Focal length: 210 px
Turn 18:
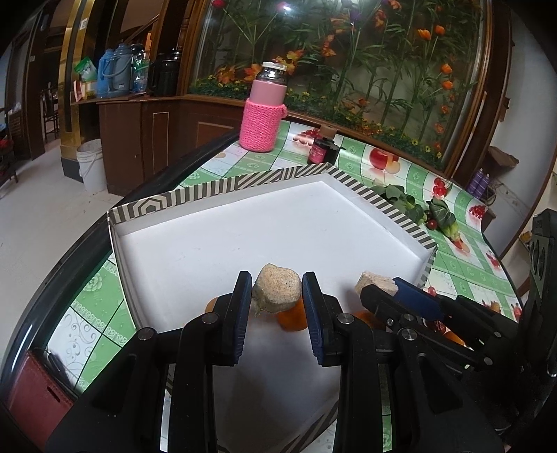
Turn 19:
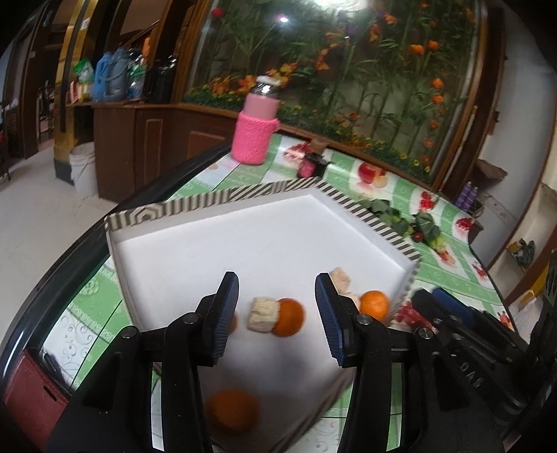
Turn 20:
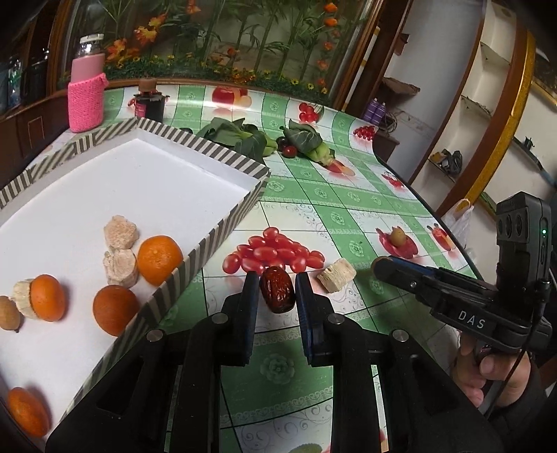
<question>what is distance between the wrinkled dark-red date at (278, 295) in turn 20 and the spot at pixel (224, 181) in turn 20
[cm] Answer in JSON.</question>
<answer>{"answer_cm": 16.3}</answer>
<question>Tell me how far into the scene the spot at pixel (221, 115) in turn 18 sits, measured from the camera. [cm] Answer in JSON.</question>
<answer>{"answer_cm": 107.3}</answer>
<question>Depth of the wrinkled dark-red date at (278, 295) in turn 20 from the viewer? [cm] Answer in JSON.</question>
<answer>{"answer_cm": 11.8}</answer>
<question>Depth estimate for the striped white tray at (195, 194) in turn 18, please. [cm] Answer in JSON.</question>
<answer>{"answer_cm": 21.0}</answer>
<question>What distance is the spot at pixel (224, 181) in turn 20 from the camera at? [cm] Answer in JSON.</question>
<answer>{"answer_cm": 23.9}</answer>
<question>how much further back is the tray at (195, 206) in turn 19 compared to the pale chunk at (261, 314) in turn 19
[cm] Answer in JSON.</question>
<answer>{"answer_cm": 7.9}</answer>
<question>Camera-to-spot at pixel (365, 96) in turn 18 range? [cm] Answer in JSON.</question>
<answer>{"answer_cm": 100.4}</answer>
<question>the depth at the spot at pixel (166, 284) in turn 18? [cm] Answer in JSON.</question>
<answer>{"answer_cm": 15.4}</answer>
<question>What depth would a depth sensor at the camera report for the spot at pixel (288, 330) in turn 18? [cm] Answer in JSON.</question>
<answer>{"answer_cm": 15.2}</answer>
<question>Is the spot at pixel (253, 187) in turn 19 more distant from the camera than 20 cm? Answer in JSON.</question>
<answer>{"answer": true}</answer>
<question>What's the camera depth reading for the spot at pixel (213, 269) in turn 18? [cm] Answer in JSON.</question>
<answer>{"answer_cm": 17.9}</answer>
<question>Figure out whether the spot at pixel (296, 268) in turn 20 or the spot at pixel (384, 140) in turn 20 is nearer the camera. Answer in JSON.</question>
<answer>{"answer": "spot at pixel (296, 268) in turn 20"}</answer>
